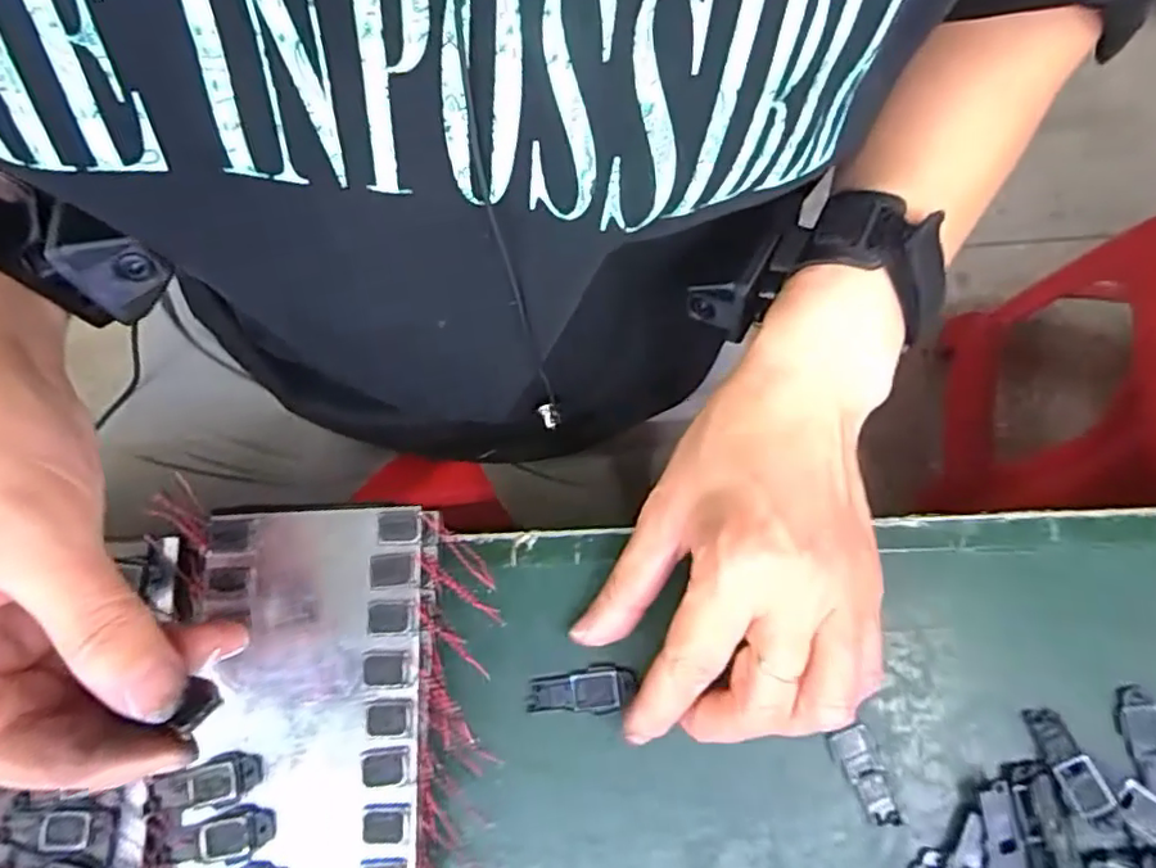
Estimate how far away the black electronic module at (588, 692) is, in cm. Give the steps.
Endpoints: (528, 689), (636, 689)
True size: about 4.1 cm
Size in the image = 636 - 528 = 108 px
Focal length: about 720 px
Depth = focal length * true size / size in the image = 720 * 4.1 / 108 = 27.3 cm
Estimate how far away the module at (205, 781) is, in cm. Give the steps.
Endpoints: (146, 806), (263, 766)
True size: about 4.3 cm
Size in the image = sqrt((263 - 146)^2 + (806 - 766)^2) = 124 px
Depth = focal length * true size / size in the image = 720 * 4.3 / 124 = 25.0 cm
